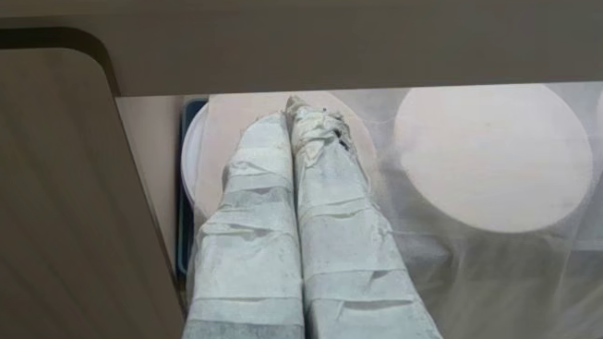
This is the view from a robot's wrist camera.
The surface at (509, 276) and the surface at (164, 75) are 550 millimeters apart.
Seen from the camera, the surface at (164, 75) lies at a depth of 370 millimeters.
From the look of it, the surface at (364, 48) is 361 millimeters from the camera.
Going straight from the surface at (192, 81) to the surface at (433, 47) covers 153 millimeters.
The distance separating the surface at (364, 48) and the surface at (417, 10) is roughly 42 millimeters.
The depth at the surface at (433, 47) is 370 millimeters.
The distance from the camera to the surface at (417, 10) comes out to 333 millimeters.
